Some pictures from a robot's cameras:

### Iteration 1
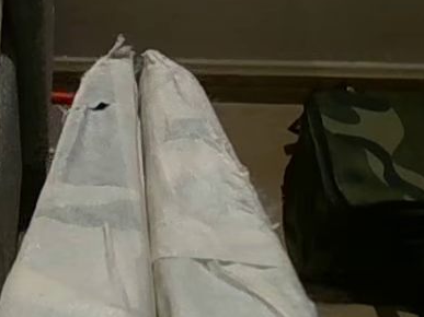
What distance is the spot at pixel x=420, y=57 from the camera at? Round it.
112cm.

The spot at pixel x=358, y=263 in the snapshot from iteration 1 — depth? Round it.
88cm.

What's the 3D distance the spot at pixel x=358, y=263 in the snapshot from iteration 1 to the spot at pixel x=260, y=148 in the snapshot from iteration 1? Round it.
25cm.


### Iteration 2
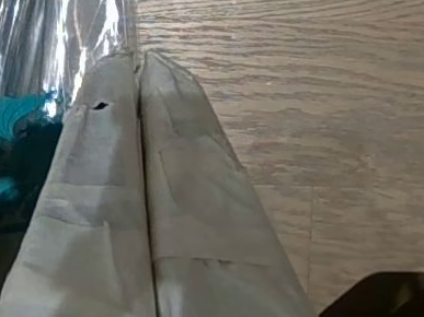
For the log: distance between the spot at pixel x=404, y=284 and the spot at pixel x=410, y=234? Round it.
4cm.

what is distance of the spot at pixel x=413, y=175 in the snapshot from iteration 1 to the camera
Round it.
83cm.

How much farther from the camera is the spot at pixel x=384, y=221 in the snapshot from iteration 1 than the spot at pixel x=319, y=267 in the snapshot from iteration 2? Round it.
21cm.

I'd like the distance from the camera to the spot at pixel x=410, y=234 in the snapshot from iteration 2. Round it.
60cm.

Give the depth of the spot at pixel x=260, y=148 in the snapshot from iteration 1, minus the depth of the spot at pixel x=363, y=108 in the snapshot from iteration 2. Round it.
48cm.

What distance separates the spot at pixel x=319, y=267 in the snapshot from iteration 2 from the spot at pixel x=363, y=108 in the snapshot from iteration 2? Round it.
13cm.

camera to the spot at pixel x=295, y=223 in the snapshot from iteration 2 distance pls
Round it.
59cm.

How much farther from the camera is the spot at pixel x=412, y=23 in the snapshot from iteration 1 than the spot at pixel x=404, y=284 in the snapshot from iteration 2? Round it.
46cm.

